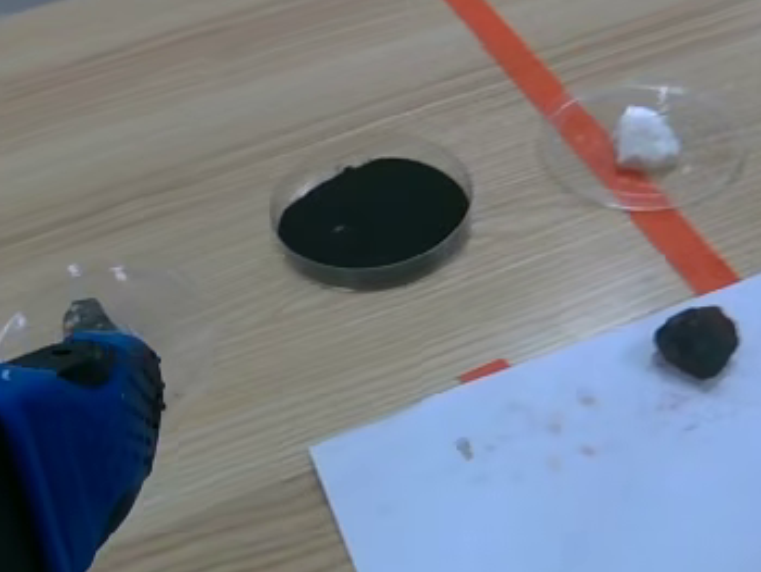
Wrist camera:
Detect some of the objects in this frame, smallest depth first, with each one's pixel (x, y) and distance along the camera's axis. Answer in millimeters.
1. dark rock: [699, 342], 306 mm
2. dark rock: [88, 314], 329 mm
3. black powder: [377, 214], 379 mm
4. white rock: [644, 140], 380 mm
5. petri dish: [366, 212], 381 mm
6. petri dish: [712, 157], 389 mm

